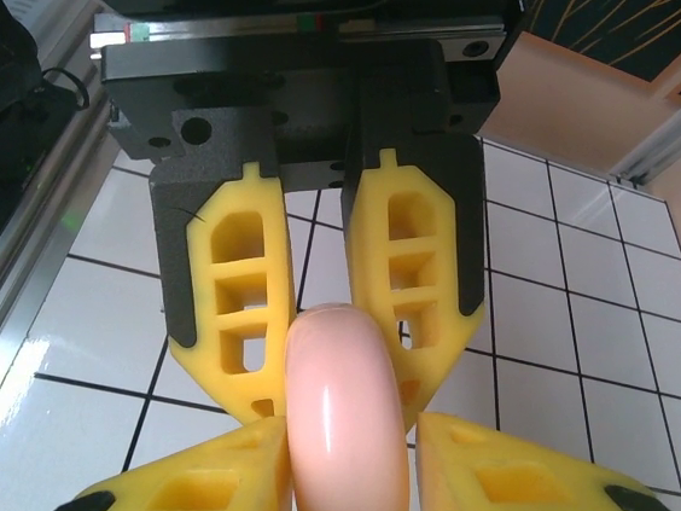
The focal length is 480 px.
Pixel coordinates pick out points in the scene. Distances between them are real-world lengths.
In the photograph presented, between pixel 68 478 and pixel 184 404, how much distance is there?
8.7 centimetres

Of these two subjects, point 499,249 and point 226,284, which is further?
point 499,249

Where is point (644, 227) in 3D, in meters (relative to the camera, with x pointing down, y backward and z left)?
(-0.038, -0.641, -0.413)

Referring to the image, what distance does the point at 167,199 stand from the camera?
99 millimetres

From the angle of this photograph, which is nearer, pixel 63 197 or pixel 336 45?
pixel 336 45

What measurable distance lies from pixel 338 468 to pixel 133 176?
43.9cm

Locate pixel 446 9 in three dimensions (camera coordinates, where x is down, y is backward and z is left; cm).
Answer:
(-5.4, -10.4, -2.3)

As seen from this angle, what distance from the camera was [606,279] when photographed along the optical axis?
0.570 meters

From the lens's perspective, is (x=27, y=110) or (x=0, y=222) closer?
(x=0, y=222)

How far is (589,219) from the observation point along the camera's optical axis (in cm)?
61.6

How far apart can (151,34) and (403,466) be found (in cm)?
9.7

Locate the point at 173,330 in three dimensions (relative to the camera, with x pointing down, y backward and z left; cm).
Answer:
(1.6, -10.0, 3.5)

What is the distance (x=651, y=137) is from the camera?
27.16 inches

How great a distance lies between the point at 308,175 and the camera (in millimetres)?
139

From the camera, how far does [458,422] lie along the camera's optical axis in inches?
3.23

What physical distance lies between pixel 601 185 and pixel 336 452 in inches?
27.72

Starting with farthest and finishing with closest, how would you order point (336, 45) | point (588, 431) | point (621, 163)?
1. point (621, 163)
2. point (588, 431)
3. point (336, 45)

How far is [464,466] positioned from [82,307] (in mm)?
384

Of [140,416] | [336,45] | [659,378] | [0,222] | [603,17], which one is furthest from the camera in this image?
[603,17]

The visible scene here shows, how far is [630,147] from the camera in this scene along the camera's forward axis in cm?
71.7

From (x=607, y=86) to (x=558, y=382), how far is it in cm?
41.5

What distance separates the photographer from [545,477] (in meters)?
0.066

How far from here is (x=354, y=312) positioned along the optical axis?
92 mm
